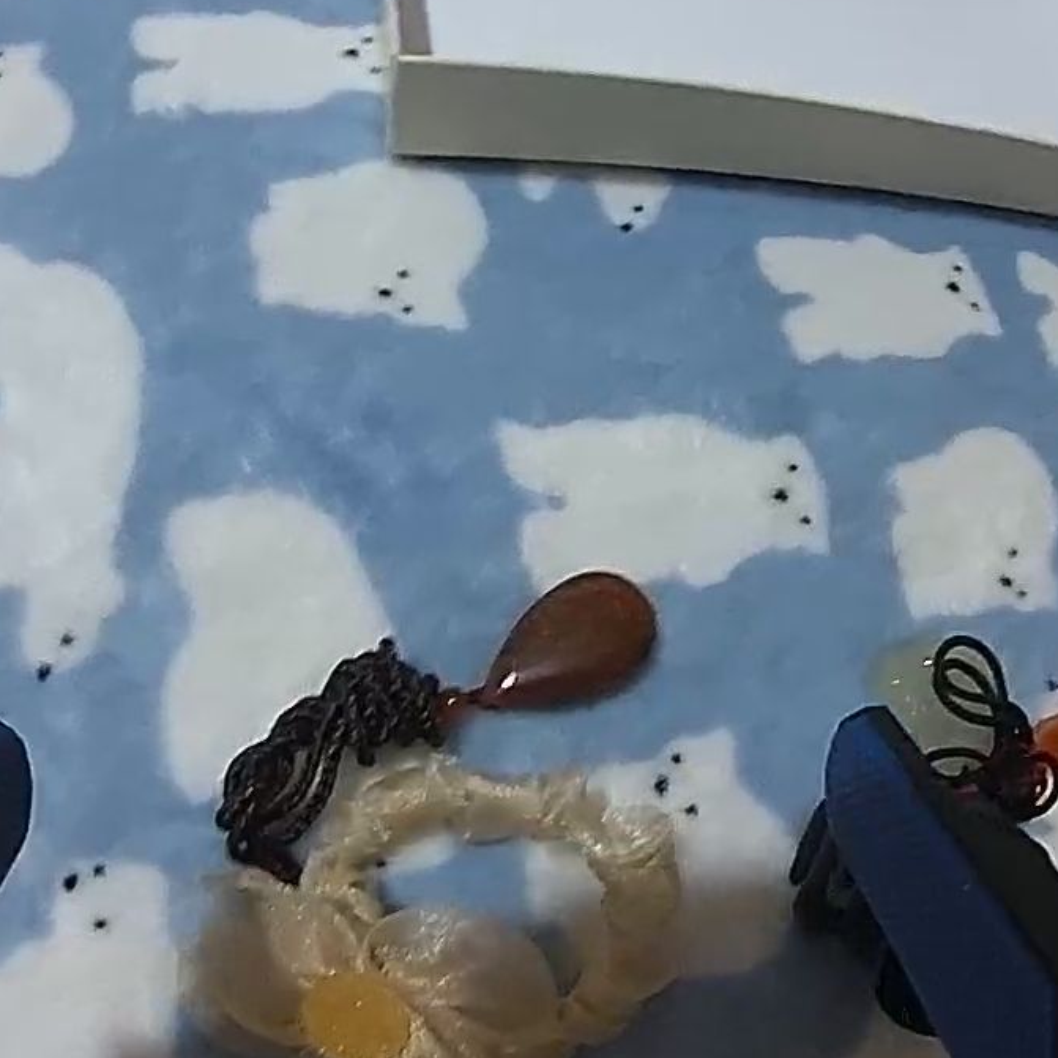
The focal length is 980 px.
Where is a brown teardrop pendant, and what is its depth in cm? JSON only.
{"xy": [585, 631], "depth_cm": 18.7}
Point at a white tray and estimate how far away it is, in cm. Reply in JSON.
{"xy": [831, 33], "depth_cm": 28.7}
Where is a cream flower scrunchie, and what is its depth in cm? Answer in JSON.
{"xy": [437, 1016], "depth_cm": 13.8}
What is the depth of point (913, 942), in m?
0.08
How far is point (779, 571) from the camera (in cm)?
20.5
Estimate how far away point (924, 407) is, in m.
0.23
